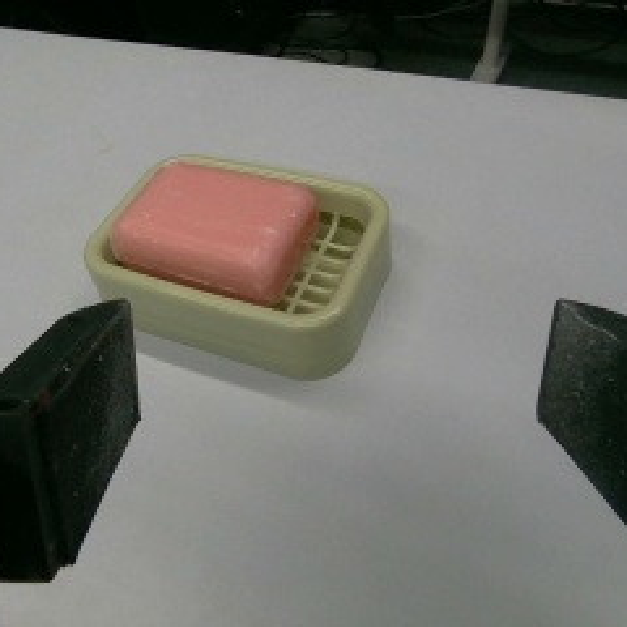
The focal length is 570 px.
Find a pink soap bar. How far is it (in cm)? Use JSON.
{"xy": [215, 231], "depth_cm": 22.6}
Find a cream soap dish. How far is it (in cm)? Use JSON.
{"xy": [333, 325], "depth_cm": 21.2}
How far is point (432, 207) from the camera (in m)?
0.29
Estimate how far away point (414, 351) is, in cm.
23.5
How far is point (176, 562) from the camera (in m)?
0.19
